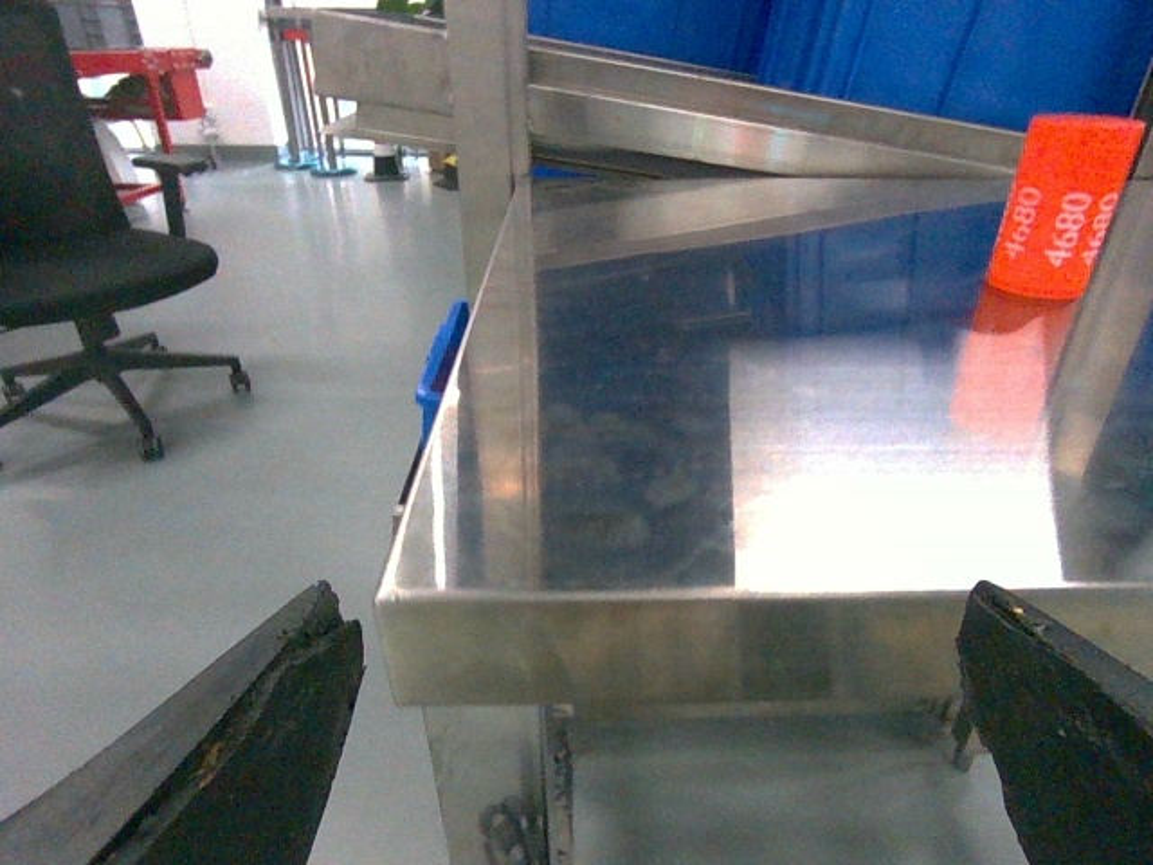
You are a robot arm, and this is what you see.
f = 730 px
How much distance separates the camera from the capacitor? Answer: Its depth is about 14 inches.
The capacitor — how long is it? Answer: I'd guess 4 inches.
